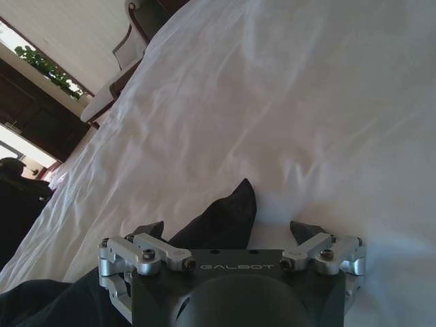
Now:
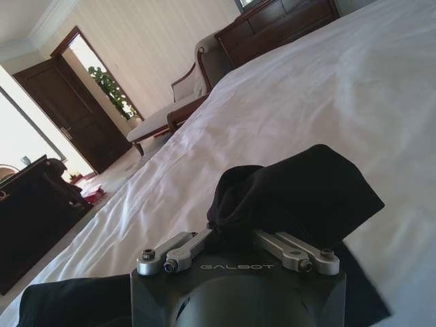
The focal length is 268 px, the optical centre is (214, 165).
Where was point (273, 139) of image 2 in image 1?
[187, 99]
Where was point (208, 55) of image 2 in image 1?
[142, 11]
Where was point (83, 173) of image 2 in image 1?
[46, 165]
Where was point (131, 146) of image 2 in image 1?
[90, 126]
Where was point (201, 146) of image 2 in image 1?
[129, 118]
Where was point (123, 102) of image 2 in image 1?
[68, 81]
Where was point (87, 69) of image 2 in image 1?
[14, 50]
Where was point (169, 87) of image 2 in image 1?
[110, 55]
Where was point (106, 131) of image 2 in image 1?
[58, 116]
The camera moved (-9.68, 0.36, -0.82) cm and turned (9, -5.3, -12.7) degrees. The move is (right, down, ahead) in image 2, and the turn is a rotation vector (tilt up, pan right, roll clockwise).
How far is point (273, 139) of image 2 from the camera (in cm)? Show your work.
Same point in image 1: (187, 99)
Lens distortion: small
With the camera's turn undone = (187, 99) rotated by (-9, 5.3, 12.7) degrees = (222, 141)
Parallax in x = 222 − 273 = -51 px
Pixels from centre = 222 − 214 = 8 px
Depth = (focal length × move right − pixels from centre × move ahead) / parallax = (268 × (-9.68) − 8 × (-0.82)) / (-51) = (-2594.24 − (-6.56)) / (-51) = -2587.68 / (-51) = 50.7 cm
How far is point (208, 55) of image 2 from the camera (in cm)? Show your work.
Same point in image 1: (142, 11)
Lens distortion: small
With the camera's turn undone = (142, 11) rotated by (-9, 5.3, 12.7) degrees = (200, 56)
Parallax in x = 200 − 208 = -8 px, too small to triangulate
Depth ≈ 291.2 cm
